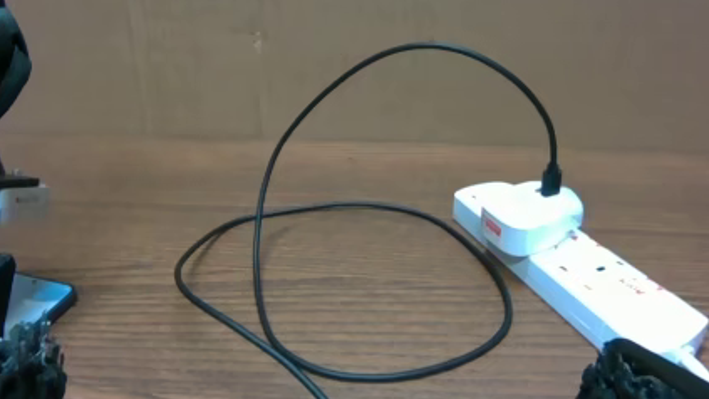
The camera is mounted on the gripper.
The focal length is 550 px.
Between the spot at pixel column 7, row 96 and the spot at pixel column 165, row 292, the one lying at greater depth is the spot at pixel column 165, row 292.
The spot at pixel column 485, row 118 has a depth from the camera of 0.61m.
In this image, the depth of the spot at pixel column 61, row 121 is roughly 0.66m.
